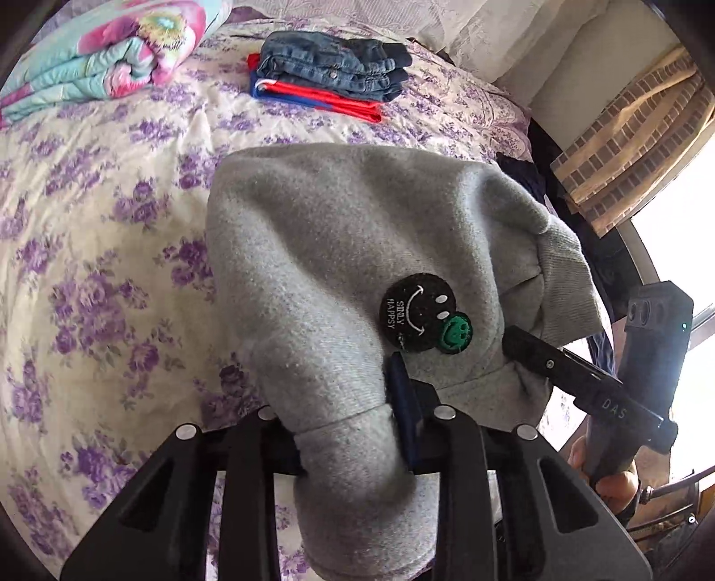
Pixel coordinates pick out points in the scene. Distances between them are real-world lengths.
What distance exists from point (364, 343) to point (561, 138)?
3.719ft

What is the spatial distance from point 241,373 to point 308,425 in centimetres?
10.0

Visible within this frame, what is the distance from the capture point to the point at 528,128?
69.6 centimetres

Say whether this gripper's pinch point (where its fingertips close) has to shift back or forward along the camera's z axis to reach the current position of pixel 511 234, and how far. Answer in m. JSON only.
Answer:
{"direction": "forward", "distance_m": 0.025}

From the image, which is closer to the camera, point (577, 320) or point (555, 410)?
point (577, 320)

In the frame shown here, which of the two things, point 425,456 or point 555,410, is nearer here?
point 425,456

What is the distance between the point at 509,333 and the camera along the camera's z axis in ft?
0.510

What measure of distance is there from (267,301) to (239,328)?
14 mm

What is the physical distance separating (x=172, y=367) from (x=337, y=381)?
0.383ft

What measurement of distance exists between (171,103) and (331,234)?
301mm

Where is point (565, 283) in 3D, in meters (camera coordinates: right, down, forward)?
(0.141, -0.007, 0.146)

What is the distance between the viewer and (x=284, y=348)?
78 mm

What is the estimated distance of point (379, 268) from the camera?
11.1 cm

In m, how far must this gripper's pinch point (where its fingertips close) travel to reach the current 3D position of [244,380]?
0.073

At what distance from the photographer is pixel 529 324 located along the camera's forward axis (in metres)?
0.163

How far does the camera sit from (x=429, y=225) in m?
0.124

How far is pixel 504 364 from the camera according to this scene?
0.512ft

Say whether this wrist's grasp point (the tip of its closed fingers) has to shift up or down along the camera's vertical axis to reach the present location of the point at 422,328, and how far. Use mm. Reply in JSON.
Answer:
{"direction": "up", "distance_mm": 20}

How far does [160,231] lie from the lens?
160 mm

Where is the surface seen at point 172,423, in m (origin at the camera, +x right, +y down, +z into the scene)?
(-0.100, 0.071, 0.114)

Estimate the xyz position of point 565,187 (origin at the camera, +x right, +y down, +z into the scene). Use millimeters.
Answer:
(651, -328, 618)

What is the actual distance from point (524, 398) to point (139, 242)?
11.23 inches

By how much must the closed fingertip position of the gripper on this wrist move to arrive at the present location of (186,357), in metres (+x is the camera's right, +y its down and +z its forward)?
(-0.102, 0.004, 0.010)

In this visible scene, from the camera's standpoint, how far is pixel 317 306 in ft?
0.299

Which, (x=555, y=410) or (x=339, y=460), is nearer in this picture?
(x=339, y=460)

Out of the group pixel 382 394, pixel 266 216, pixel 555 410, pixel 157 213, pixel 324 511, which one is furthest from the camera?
pixel 555 410

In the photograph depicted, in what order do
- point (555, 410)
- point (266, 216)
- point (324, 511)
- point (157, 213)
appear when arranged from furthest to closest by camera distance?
point (555, 410) → point (157, 213) → point (266, 216) → point (324, 511)
